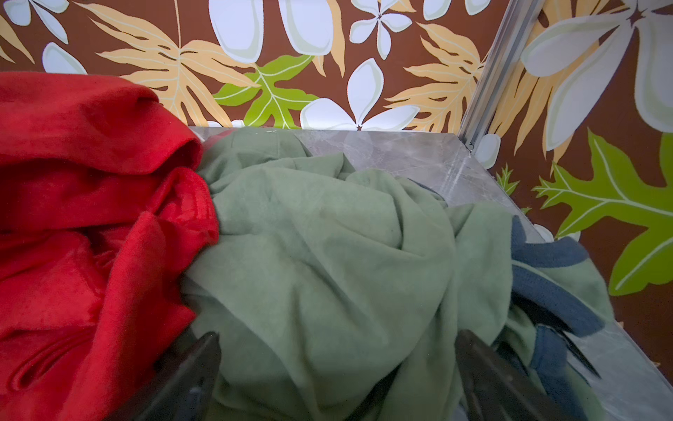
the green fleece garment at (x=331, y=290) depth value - 11.5 centimetres
